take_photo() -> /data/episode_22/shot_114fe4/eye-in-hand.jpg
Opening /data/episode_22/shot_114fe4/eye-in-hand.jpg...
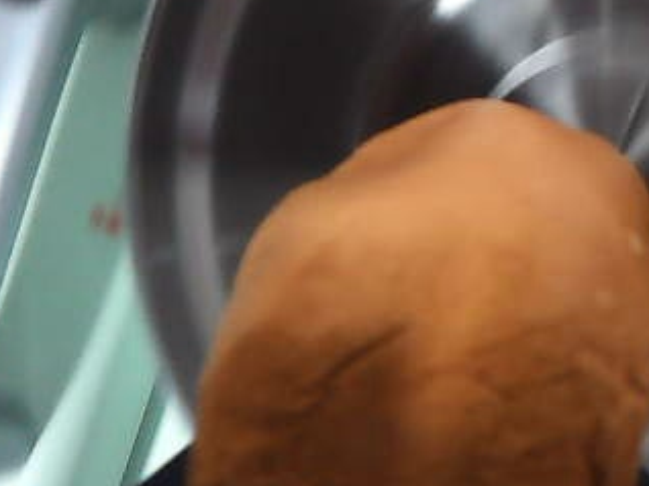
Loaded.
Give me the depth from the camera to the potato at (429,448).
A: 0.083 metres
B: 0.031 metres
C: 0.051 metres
A: 0.083 metres
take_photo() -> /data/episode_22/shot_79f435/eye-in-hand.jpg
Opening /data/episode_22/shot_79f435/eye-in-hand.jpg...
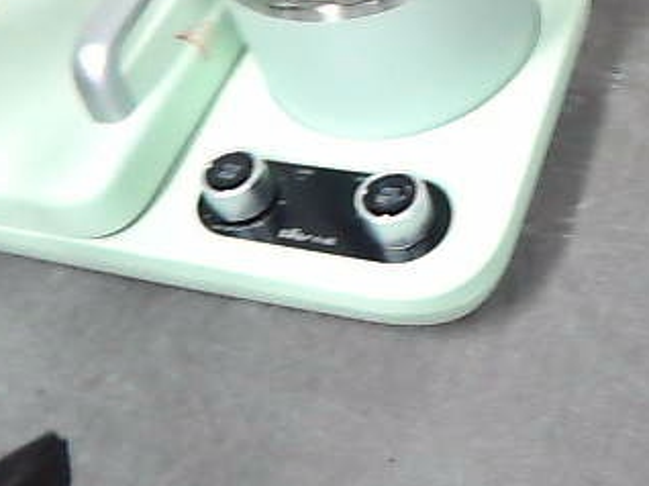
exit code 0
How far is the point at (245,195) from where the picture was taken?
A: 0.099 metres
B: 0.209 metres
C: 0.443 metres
C: 0.443 metres
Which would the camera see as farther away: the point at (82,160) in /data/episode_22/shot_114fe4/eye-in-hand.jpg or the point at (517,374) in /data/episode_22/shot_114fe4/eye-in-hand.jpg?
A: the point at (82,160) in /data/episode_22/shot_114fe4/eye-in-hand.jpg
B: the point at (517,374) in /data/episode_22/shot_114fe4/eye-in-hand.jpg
A: the point at (82,160) in /data/episode_22/shot_114fe4/eye-in-hand.jpg
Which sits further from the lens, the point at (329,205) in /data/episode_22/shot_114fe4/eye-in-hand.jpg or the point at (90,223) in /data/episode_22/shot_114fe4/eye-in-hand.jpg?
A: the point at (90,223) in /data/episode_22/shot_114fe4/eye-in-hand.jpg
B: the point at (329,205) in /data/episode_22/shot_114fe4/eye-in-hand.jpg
A: the point at (90,223) in /data/episode_22/shot_114fe4/eye-in-hand.jpg
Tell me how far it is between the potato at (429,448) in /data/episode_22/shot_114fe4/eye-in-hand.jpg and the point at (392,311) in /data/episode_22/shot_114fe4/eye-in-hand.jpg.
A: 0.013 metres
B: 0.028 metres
A: 0.013 metres
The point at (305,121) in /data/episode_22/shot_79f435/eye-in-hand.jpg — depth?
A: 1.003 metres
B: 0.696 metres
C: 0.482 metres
C: 0.482 metres
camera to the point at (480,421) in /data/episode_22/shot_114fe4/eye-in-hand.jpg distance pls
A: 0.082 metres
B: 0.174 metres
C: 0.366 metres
A: 0.082 metres
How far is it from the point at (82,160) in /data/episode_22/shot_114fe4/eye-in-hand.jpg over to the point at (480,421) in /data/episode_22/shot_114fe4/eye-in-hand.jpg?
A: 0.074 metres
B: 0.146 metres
B: 0.146 metres
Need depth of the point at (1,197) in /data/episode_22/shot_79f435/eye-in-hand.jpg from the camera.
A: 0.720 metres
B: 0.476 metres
B: 0.476 metres
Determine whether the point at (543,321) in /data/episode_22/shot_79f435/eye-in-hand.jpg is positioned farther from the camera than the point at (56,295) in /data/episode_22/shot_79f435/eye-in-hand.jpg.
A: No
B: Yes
A: No
